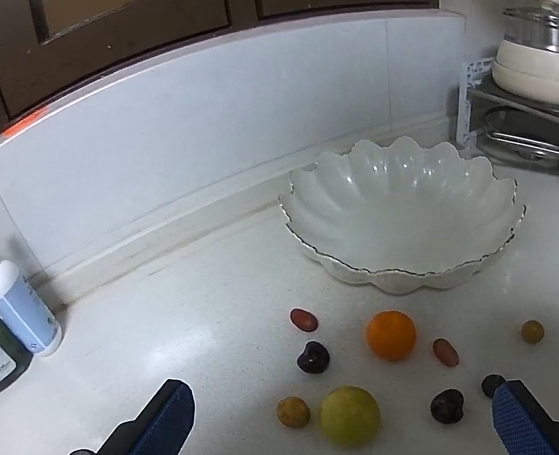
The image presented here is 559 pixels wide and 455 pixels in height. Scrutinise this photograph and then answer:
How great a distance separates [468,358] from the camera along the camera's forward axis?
0.930 feet

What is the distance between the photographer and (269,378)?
31.6cm

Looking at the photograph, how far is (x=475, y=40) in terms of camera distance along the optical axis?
565mm

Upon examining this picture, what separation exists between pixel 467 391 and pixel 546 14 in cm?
52.9

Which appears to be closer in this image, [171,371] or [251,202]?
[171,371]

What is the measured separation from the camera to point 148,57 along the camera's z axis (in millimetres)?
447

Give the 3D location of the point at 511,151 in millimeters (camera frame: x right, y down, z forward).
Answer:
(426, -158, 581)

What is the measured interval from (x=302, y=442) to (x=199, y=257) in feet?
0.95

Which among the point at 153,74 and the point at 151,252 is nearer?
the point at 153,74

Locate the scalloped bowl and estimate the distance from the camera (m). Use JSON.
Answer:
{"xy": [401, 213], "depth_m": 0.465}

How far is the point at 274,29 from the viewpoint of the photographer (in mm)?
457

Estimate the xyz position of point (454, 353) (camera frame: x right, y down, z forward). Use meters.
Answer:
(0.151, 0.108, 0.279)

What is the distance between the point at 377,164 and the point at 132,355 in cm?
40.5

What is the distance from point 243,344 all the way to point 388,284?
6.13 inches

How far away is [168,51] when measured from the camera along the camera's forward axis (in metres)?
0.45

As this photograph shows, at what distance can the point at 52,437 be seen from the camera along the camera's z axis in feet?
0.97

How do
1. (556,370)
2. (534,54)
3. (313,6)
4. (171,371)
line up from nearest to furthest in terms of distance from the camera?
(556,370), (171,371), (534,54), (313,6)

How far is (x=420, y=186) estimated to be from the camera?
0.48m
